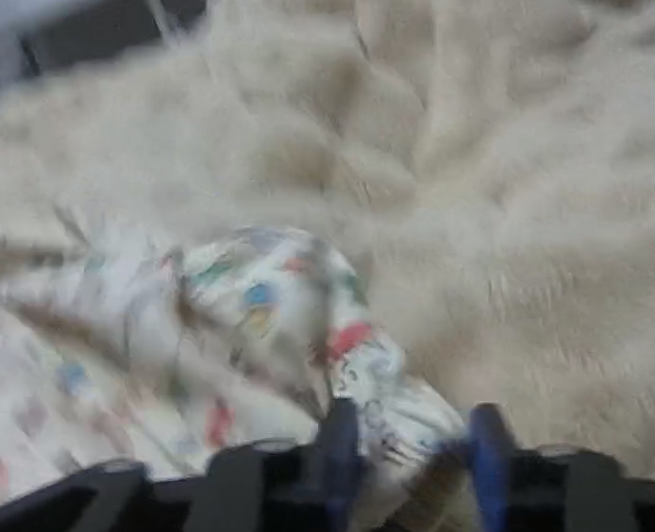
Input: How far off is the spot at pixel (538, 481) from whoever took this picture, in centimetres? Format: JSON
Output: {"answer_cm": 8.9}
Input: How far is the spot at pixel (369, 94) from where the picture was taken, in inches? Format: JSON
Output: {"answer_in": 18.4}
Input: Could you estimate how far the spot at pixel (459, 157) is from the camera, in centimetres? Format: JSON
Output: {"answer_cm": 39.3}
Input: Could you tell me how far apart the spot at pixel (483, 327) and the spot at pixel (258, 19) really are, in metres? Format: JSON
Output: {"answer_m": 0.436}
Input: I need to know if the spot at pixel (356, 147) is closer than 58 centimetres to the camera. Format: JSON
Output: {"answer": true}
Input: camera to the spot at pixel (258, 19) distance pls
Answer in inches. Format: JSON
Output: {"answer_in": 23.0}
